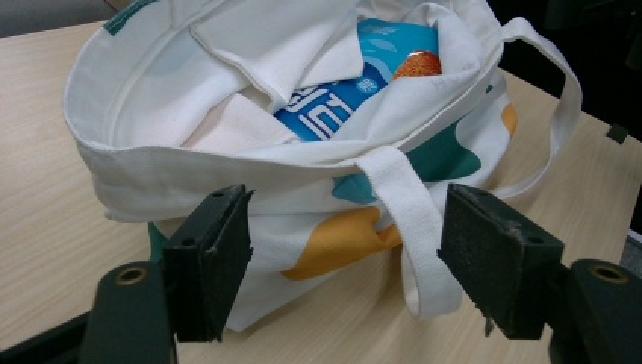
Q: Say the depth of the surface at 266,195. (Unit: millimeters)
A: Around 156 mm.
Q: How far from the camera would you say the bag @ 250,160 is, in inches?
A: Around 5.4 in.
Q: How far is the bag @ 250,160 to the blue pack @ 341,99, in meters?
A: Around 0.127 m.
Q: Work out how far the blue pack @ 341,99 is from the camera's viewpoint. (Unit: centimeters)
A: Around 24.2 cm.
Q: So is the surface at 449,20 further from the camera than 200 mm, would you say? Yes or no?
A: Yes.
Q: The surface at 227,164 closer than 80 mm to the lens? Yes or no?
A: No.
